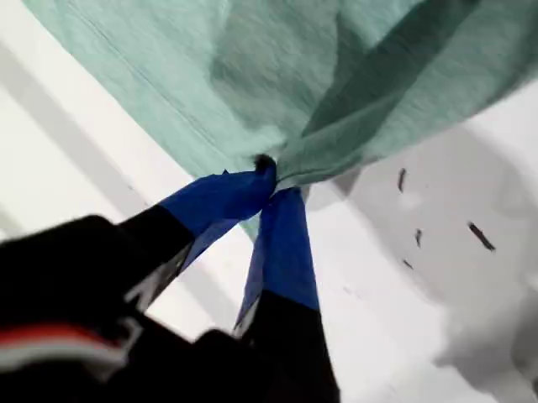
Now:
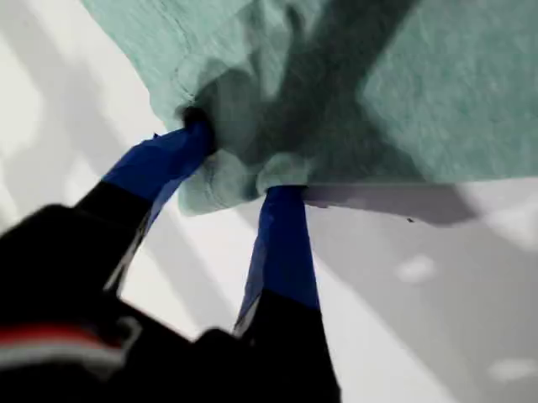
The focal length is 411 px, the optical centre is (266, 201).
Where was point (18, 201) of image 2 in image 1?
out of view
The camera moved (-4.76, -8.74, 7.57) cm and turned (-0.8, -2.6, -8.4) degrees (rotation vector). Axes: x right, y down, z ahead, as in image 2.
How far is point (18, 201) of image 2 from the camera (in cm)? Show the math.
Same point in image 1: out of view, so can't triangulate
Depth ≈ 27.1 cm
